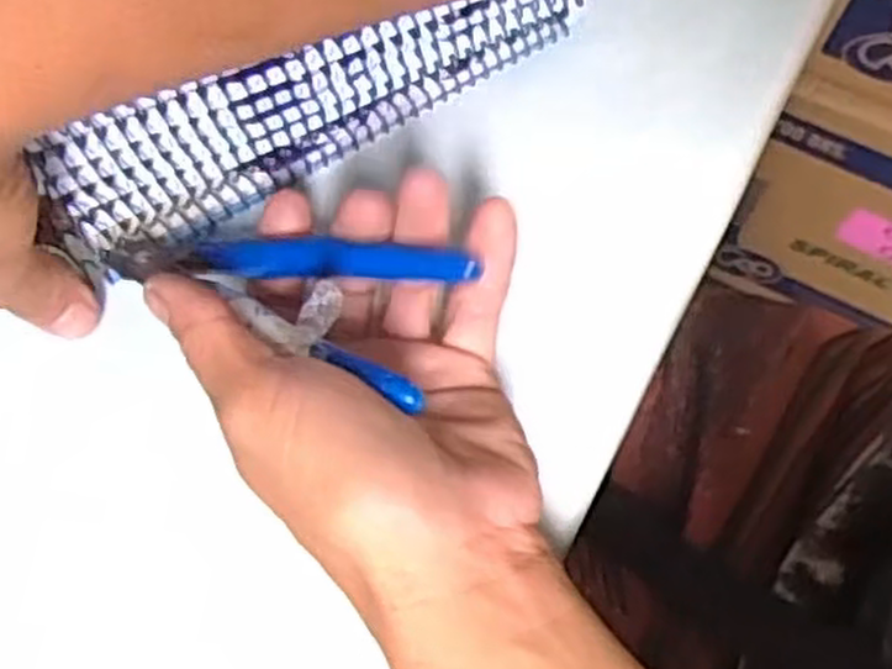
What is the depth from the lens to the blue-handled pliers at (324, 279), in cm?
29.0
